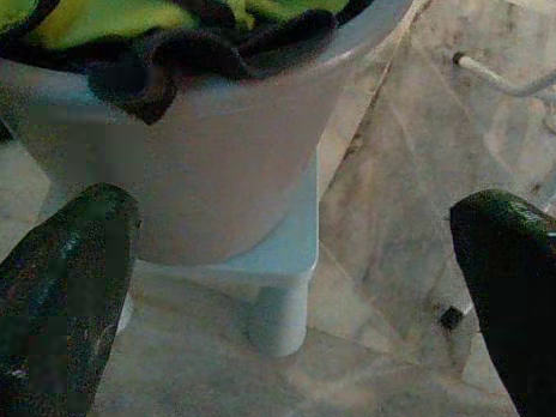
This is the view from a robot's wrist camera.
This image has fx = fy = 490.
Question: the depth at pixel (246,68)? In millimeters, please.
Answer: Pixel (246,68) has a depth from the camera of 176 millimeters.

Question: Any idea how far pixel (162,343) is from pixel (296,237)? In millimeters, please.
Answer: Measured point to point, pixel (162,343) and pixel (296,237) are 324 millimeters apart.

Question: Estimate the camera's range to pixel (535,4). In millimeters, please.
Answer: Pixel (535,4) has a depth from the camera of 1157 millimeters.

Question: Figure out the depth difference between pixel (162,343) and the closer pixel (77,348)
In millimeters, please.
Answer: Relative to pixel (77,348), pixel (162,343) is further back by 640 millimeters.

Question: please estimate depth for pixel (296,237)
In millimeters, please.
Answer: Pixel (296,237) appears at a camera distance of 506 millimeters.

